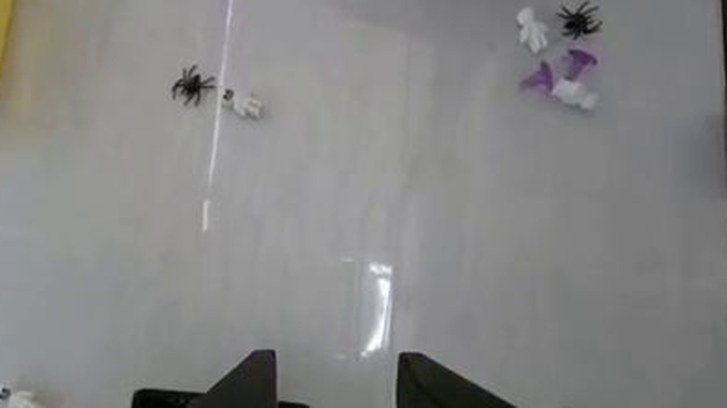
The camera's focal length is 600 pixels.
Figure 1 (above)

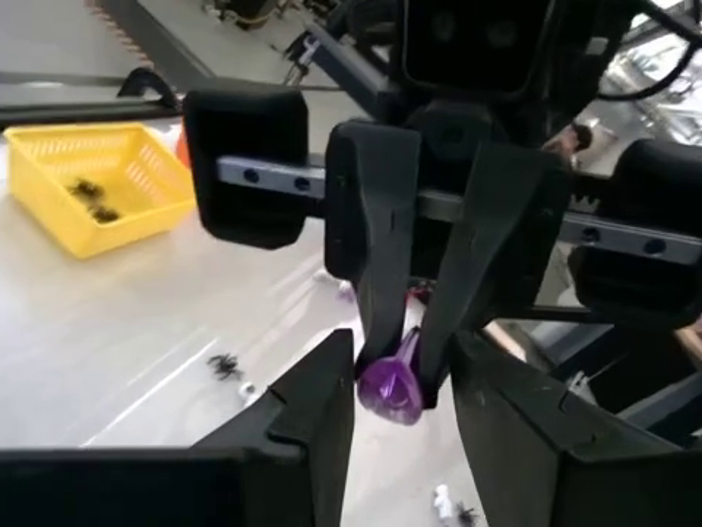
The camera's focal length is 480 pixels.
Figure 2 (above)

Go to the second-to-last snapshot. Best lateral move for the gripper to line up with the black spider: left.
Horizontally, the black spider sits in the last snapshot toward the left.
